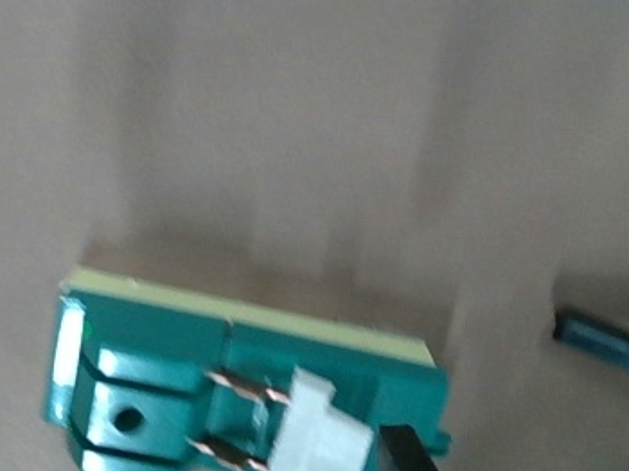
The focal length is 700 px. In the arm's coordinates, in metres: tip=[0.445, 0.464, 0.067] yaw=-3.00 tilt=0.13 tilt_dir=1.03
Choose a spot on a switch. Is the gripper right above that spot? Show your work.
Switch: at (232, 401)
Spot straight below the gripper: (185, 392)
Gap right in the picture ≈ 0.012 m
Gap up in the picture ≈ -0.009 m
Picture right, in the arm's axes = (cos(yaw), sin(yaw)) = (cos(-3.00), sin(-3.00)) = (-0.990, -0.141)
Picture up, in the arm's axes = (-sin(yaw), cos(yaw)) = (0.141, -0.990)
Move = gap right × picture right + gap up × picture up = 0.012 × (-0.990, -0.141) + (-0.009) × (0.141, -0.990) = (-0.013, 0.007) m
New position = tip + move = (0.445, 0.464) + (-0.013, 0.007) = (0.432, 0.471) m
Length of the move = √((-0.013)² + 0.007²) = 0.015 m
Lined up (within 0.02 m)? 0.015 < 0.02, so yes
